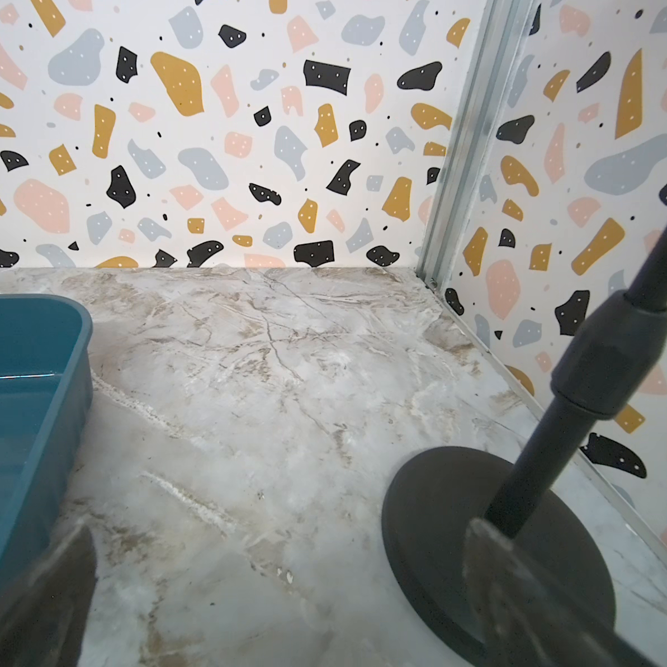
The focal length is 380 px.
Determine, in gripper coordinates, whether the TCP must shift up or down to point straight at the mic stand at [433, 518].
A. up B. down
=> B
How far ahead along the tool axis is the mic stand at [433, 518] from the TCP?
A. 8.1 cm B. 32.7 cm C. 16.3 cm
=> A
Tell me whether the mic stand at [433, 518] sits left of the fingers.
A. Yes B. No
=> B
